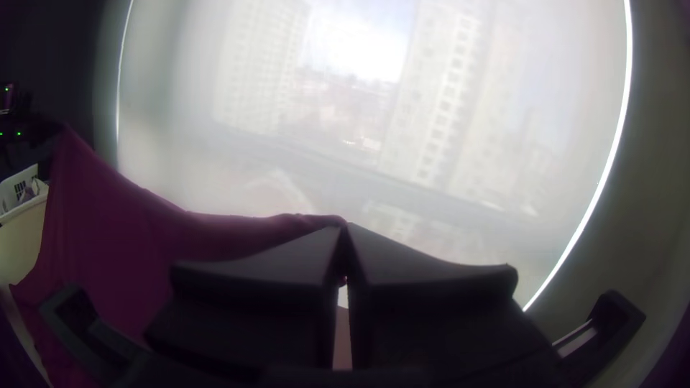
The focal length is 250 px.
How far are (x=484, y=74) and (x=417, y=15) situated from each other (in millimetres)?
190

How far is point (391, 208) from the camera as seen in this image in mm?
573

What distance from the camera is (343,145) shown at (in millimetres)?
560

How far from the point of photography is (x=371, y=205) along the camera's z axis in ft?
1.915

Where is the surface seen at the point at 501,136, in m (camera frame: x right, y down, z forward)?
(0.341, -0.061, 0.462)

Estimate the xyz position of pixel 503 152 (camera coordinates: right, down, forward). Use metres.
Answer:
(0.351, -0.027, 0.470)

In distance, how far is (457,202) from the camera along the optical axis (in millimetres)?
528

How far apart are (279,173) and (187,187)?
0.412 metres

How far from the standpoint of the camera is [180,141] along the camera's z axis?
69.5 cm

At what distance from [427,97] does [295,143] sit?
0.324 meters

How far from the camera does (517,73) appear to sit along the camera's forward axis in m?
0.413

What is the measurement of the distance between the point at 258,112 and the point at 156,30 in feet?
2.019

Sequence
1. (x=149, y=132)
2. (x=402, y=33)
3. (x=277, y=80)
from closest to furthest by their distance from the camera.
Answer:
1. (x=402, y=33)
2. (x=277, y=80)
3. (x=149, y=132)

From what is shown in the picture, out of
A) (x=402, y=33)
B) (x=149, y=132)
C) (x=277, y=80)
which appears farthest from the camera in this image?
(x=149, y=132)

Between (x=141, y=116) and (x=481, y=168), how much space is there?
118.1 centimetres

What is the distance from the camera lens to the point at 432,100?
1.588 feet

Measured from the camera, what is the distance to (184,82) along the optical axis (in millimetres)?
632

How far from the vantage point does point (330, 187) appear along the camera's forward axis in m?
0.598

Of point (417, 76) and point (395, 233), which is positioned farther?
point (395, 233)

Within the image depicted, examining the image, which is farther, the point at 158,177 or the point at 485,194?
the point at 158,177

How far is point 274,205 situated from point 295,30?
1.499ft

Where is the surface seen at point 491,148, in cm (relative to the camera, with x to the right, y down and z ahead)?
(32.0, -3.6, 47.5)
